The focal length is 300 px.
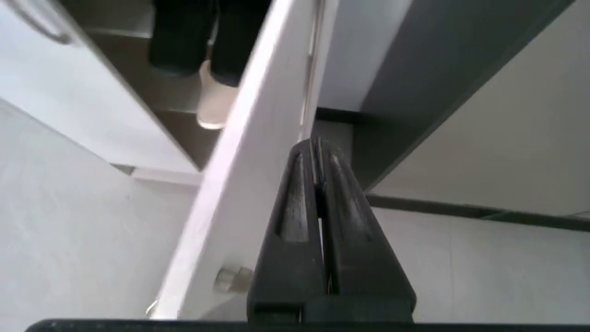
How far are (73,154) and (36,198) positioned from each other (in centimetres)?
18.4

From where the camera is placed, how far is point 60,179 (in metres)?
1.035

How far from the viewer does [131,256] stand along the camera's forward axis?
0.944 m

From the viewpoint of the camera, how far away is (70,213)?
39.08 inches

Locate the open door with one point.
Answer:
(245,184)

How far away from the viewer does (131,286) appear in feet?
3.025

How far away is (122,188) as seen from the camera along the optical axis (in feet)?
3.337

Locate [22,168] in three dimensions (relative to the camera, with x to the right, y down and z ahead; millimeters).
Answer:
(-960, 13, 1054)

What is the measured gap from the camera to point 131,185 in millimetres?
1017

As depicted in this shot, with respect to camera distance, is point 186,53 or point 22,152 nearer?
point 186,53

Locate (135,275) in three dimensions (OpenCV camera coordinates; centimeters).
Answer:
(-49.1, 34.5, 93.0)

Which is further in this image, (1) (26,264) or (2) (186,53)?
(1) (26,264)

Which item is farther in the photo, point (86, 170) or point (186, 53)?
point (86, 170)

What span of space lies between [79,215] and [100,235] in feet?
0.350

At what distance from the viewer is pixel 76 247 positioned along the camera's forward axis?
95.4 cm

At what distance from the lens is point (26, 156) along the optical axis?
1.068m

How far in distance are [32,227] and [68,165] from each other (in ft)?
0.741

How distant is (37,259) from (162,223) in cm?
40.7
